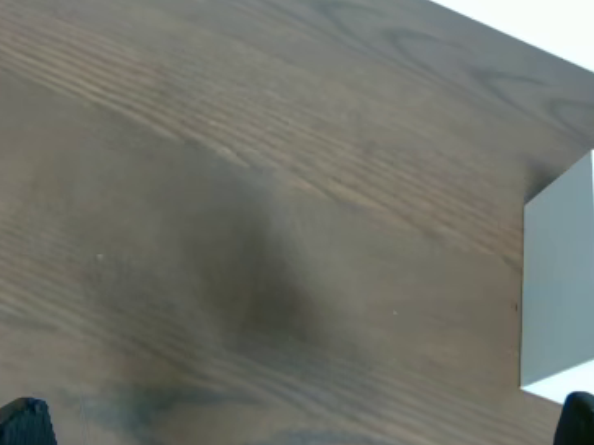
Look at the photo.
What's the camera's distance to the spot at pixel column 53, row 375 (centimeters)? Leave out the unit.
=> 32.6
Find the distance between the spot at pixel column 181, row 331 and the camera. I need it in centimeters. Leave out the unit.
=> 36.3
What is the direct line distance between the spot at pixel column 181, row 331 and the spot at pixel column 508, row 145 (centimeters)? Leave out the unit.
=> 38.8
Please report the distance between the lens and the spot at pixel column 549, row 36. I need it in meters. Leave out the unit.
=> 0.643
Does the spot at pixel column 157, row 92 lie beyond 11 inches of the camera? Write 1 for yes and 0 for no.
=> 1
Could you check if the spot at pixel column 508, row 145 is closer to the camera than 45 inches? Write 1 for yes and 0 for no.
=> 1
